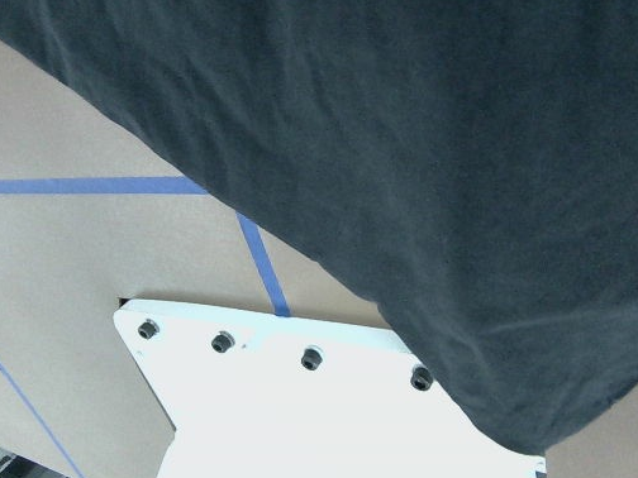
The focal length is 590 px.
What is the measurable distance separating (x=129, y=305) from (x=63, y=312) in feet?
0.32

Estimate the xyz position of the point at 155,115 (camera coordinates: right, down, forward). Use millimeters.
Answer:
(-73, -55, 263)

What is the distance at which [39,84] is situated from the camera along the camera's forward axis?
0.30m

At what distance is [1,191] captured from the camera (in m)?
0.38

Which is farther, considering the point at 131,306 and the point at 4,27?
the point at 131,306

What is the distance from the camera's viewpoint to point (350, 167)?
0.23m

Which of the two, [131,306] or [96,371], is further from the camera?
[96,371]

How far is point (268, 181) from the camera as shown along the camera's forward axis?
0.830 feet

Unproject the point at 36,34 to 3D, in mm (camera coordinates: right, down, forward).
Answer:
(-130, -94, 272)

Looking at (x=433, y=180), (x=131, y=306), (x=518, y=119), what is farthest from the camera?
(x=131, y=306)

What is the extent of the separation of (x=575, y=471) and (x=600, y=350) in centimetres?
9.2

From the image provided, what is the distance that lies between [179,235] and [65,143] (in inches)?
3.07

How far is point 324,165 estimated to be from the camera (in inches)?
9.13

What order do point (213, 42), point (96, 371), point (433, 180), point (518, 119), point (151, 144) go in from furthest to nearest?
point (96, 371), point (151, 144), point (213, 42), point (433, 180), point (518, 119)

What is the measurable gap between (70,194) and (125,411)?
230mm

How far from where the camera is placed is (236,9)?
0.698 ft

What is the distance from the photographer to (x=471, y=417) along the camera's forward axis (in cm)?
26.0

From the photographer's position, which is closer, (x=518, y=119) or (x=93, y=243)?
(x=518, y=119)

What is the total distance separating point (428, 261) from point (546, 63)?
0.08 meters

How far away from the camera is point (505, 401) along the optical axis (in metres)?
0.24

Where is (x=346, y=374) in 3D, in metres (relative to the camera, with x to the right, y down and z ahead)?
(0.014, 0.070, 0.297)

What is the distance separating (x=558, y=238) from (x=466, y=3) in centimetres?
8.1

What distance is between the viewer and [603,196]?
0.18 m
